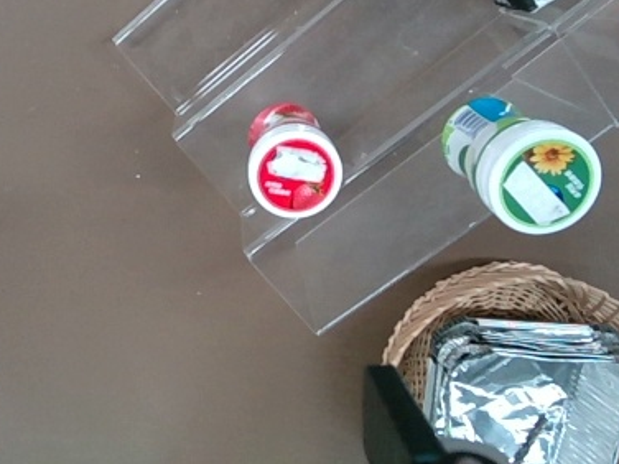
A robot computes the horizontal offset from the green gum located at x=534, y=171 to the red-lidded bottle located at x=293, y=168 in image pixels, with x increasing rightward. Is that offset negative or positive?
Negative.
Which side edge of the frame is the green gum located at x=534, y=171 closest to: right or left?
Right.
